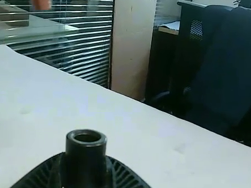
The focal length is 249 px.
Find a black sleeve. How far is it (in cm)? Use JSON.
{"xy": [84, 168], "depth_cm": 11.9}
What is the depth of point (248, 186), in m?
0.332
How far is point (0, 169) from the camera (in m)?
0.296
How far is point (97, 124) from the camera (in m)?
0.409
